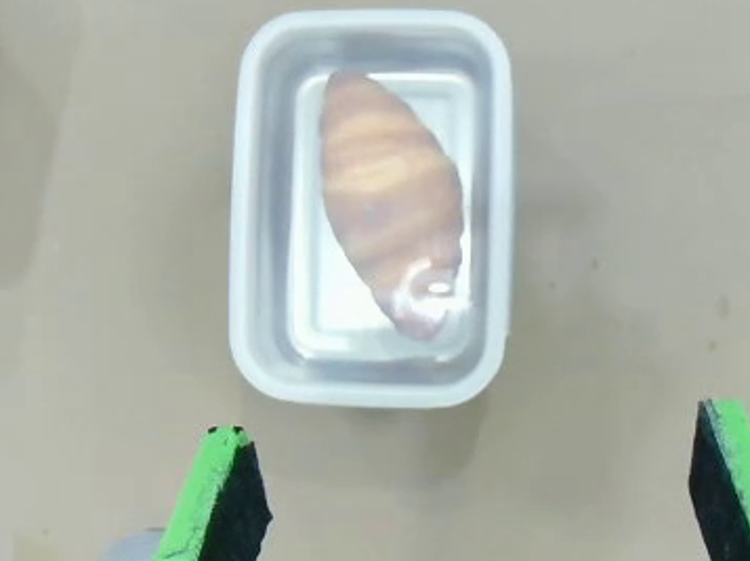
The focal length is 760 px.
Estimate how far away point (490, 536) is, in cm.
41.5
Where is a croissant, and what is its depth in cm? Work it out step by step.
Position in the image: (389, 177)
Edges: (388, 91), (398, 328)
Size in pixels = sqrt((398 - 388)**2 + (328 - 91)**2) = 237 px
Real size ~ 12.5 cm
Depth = focal length * real size / size in pixels = 760 * 12.5 / 237 = 40.1 cm
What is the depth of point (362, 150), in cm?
38.0
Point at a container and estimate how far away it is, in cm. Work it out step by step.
Position in the image: (316, 335)
Edges: (368, 406), (377, 11)
Size in pixels = sqrt((377 - 368)**2 + (406 - 11)**2) = 395 px
Real size ~ 20.8 cm
Depth = focal length * real size / size in pixels = 760 * 20.8 / 395 = 40.0 cm
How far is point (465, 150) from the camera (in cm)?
41.4
